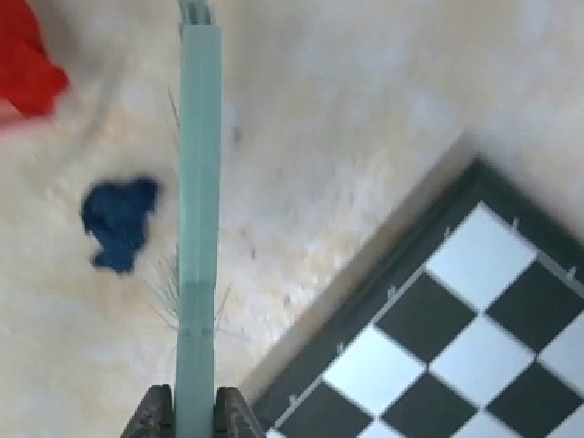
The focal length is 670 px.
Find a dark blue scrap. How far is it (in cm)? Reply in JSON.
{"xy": [120, 221], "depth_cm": 31.8}
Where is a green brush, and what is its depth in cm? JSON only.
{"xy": [194, 191], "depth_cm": 15.6}
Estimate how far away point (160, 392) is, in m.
0.139
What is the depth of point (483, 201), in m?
0.289
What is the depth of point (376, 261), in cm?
32.3
